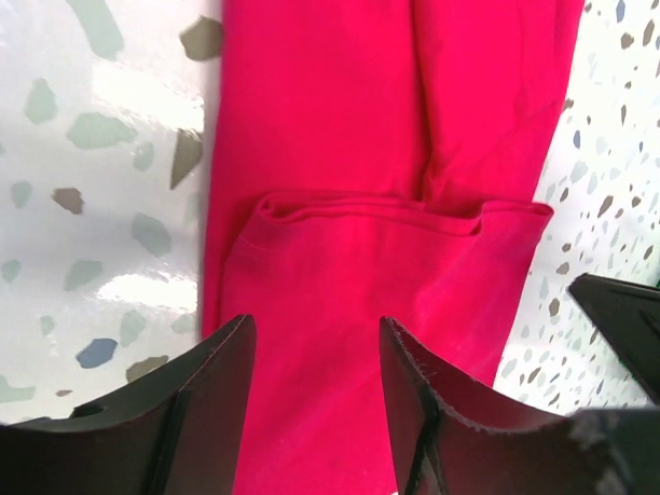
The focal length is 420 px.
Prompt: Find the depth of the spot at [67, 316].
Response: 167 millimetres

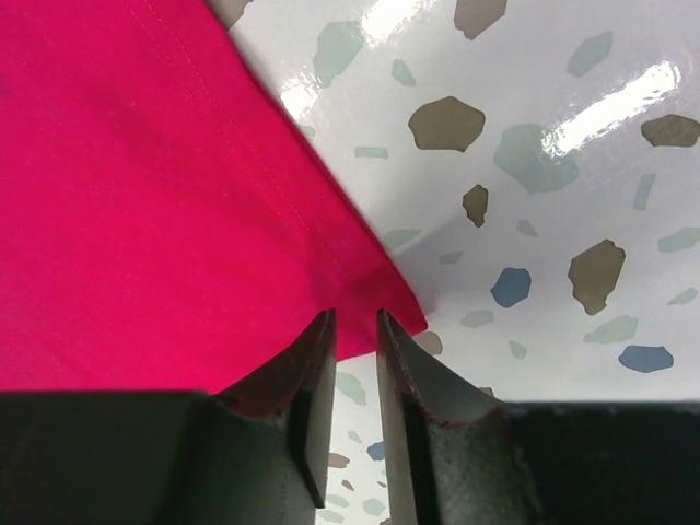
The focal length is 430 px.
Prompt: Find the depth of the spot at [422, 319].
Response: 158 millimetres

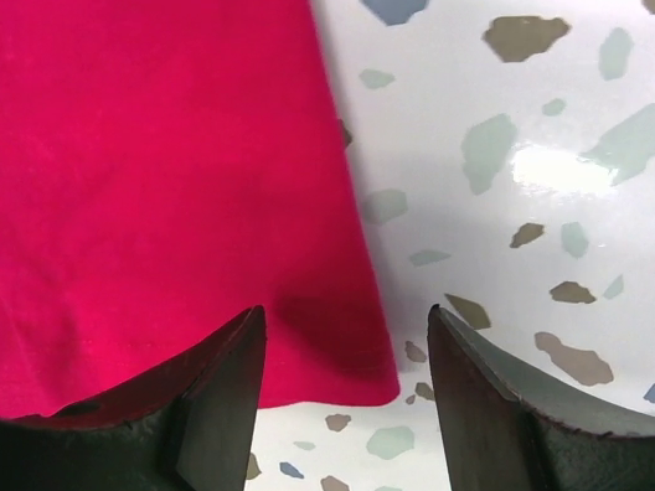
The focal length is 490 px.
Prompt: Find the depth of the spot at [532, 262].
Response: 143 millimetres

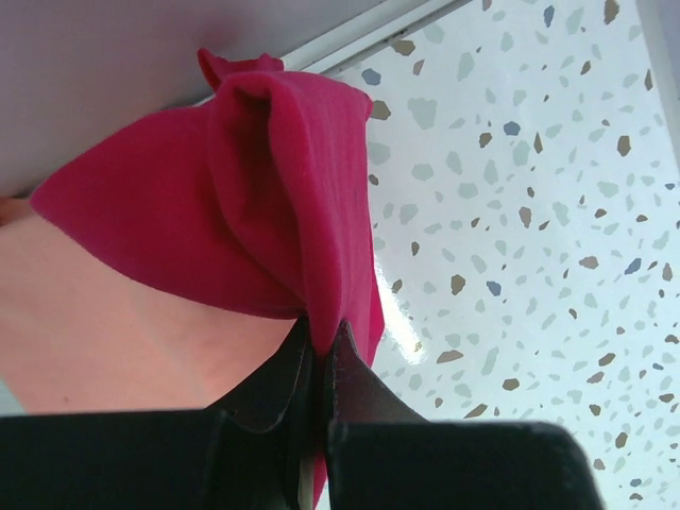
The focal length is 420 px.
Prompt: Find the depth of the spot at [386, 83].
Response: 329 millimetres

